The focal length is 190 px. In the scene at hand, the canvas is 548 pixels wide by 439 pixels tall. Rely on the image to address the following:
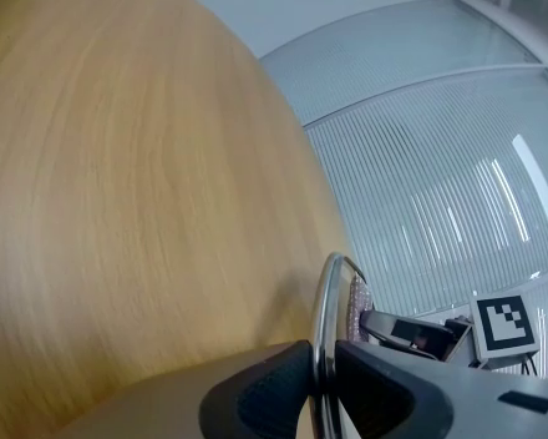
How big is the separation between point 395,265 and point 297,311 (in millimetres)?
604

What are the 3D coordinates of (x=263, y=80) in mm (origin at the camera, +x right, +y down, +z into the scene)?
(-37, -331, 416)

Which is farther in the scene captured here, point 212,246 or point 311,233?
point 311,233

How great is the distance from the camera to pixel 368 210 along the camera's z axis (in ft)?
2.358

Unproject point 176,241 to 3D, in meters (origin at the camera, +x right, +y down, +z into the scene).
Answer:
(-0.061, 0.012, 0.114)

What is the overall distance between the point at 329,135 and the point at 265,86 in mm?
595

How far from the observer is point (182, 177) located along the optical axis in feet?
0.446

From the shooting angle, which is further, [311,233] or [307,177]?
[307,177]

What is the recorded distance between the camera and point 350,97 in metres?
0.893

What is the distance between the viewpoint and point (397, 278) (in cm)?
58.9

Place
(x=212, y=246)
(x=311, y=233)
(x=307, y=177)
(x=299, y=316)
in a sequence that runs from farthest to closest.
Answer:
(x=307, y=177) > (x=311, y=233) > (x=299, y=316) > (x=212, y=246)

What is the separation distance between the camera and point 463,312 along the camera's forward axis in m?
0.407

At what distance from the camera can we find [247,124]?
261 mm

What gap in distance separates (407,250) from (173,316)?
0.756 m

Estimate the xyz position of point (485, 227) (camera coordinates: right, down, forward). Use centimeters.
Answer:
(77.6, -0.8, 43.6)

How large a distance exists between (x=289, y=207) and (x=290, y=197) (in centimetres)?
2.5

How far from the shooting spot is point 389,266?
61.9 centimetres

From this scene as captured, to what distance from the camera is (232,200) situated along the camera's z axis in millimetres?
176

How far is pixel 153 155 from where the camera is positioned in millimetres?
120

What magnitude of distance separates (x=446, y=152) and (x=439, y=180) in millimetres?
139

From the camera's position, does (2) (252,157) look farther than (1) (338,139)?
No

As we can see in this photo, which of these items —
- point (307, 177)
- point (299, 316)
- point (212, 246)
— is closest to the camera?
point (212, 246)

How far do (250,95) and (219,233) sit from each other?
10.99 inches
